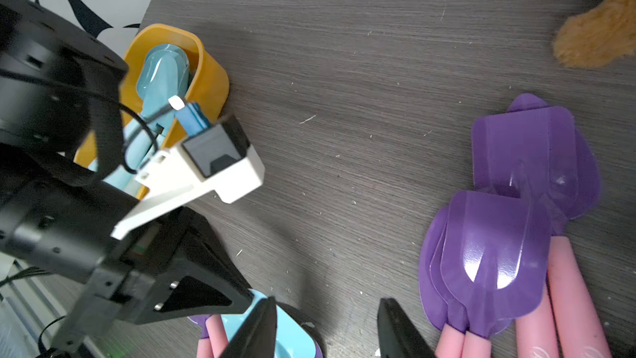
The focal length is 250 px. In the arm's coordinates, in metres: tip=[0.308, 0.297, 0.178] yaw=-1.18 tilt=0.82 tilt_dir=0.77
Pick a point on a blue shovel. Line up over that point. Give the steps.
Blue shovel: pixel (292, 336)
Where the gripper would land: (396, 270)
Offset right in the image ≈ -0.101 m
Offset up in the image ≈ -0.060 m
Image right, in the arm's axes = (cos(yaw), sin(yaw)) = (cos(-1.18), sin(-1.18)) = (0.381, -0.925)
Image up, in the arm's axes = (-sin(yaw), cos(yaw)) = (0.925, 0.381)
Move = offset right × image right + offset up × image up = -0.101 × (0.381, -0.925) + (-0.060) × (0.925, 0.381) = (-0.094, 0.071) m
Target = tip + move = (0.308, 0.297) + (-0.094, 0.071) = (0.214, 0.368) m
Distance to move = √((-0.094)² + 0.071²) = 0.118 m
Lined up already (within 0.02 m)? 0.118 ≥ 0.02, so no
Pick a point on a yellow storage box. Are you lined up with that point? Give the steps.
Yellow storage box: pixel (211, 76)
Where the gripper would land: (396, 270)
Offset right in the image ≈ -0.210 m
Offset up in the image ≈ 0.215 m
Image right, in the arm's axes = (cos(yaw), sin(yaw)) = (cos(-1.18), sin(-1.18)) = (0.381, -0.925)
Image up, in the arm's axes = (-sin(yaw), cos(yaw)) = (0.925, 0.381)
Move = offset right × image right + offset up × image up = -0.210 × (0.381, -0.925) + 0.215 × (0.925, 0.381) = (0.119, 0.276) m
Target = tip + move = (0.308, 0.297) + (0.119, 0.276) = (0.427, 0.573) m
Distance to move = √(0.119² + 0.276²) = 0.301 m
Lined up (within 0.02 m)? 0.301 ≥ 0.02, so no
